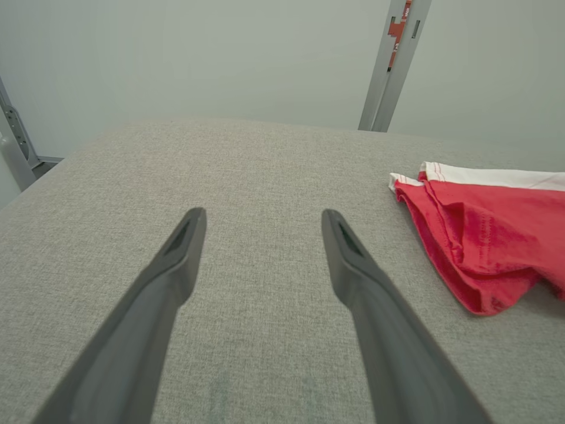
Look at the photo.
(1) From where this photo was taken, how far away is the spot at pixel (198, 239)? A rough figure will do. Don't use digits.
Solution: ninety-one millimetres
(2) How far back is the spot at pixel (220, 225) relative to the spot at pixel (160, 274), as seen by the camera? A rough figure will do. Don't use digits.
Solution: one hundred sixty-nine millimetres
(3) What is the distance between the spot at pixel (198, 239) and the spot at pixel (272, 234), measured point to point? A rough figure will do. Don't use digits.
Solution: one hundred fifty-one millimetres
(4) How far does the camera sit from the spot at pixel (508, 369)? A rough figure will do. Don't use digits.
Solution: one hundred eighty-two millimetres
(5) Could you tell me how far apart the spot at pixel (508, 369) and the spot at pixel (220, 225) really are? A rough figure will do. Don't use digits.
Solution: two hundred fifteen millimetres
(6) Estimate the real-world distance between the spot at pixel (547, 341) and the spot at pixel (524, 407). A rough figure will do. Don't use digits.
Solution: fifty-two millimetres
